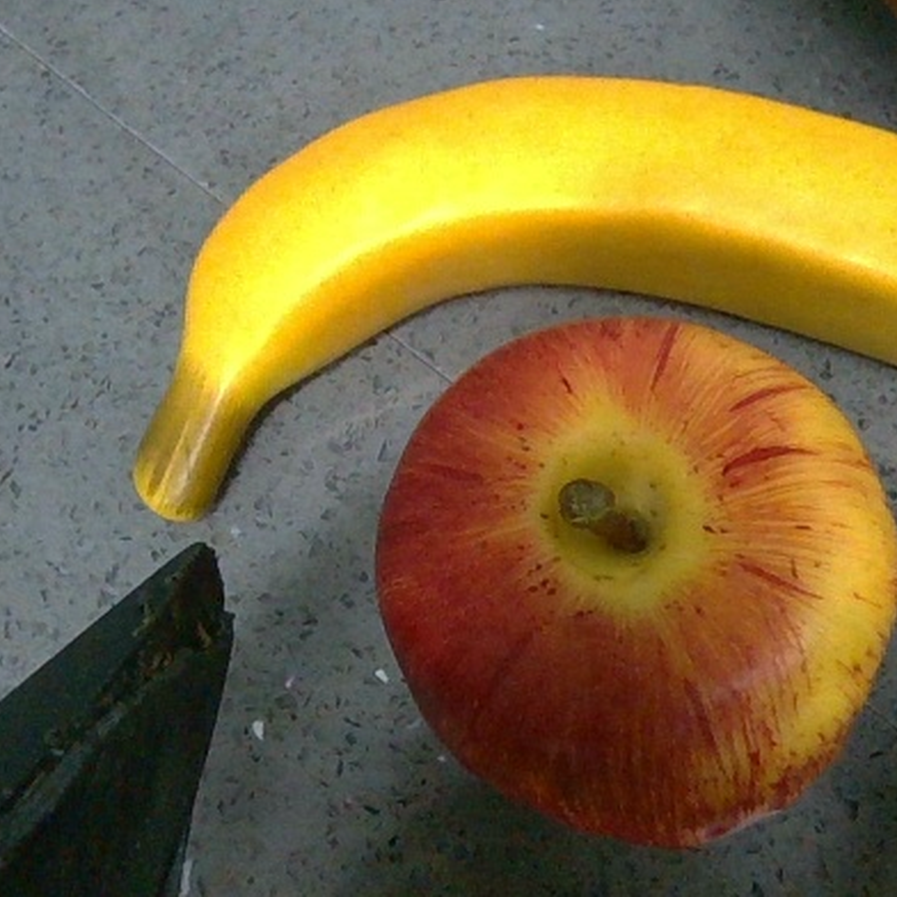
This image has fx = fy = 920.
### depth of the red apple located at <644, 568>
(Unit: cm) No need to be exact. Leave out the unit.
11

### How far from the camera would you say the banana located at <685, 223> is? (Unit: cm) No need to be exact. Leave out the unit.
17

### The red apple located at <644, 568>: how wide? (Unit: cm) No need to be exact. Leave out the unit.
6

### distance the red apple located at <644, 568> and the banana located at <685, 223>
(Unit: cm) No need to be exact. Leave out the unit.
8

